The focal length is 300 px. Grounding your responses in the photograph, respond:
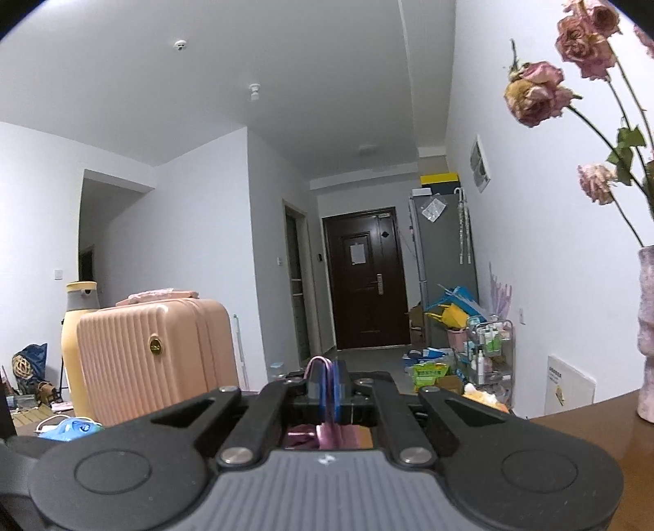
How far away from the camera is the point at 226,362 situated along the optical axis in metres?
0.46

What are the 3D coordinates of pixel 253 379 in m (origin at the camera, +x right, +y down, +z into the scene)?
(-0.704, 0.796, 2.748)

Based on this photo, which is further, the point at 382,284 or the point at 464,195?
the point at 382,284

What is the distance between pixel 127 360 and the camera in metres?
0.39

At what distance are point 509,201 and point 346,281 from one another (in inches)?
134.07

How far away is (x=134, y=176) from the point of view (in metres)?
2.72

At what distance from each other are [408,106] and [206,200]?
2.24 m

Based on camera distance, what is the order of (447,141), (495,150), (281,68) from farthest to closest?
(447,141) > (281,68) > (495,150)

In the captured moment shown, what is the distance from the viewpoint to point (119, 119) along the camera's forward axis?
1918 millimetres

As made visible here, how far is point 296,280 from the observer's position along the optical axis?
386.3cm

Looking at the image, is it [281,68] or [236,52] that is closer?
[236,52]

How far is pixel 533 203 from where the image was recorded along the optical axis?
1.08 m

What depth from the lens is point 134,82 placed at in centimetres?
154.1

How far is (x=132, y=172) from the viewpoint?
106.12 inches

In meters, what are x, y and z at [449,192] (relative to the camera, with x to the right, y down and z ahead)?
(1.171, -0.990, 2.669)

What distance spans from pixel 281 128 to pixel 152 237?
1.89m

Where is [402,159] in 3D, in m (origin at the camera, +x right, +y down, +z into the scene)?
(1.040, -1.909, 3.898)

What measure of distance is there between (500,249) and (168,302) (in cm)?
194.6

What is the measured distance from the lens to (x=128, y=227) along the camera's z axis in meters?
3.15

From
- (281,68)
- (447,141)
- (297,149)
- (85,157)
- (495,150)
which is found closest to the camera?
(495,150)

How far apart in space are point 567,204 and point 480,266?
1683 millimetres

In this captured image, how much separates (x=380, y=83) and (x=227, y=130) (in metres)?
1.57

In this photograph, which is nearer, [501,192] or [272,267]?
[501,192]
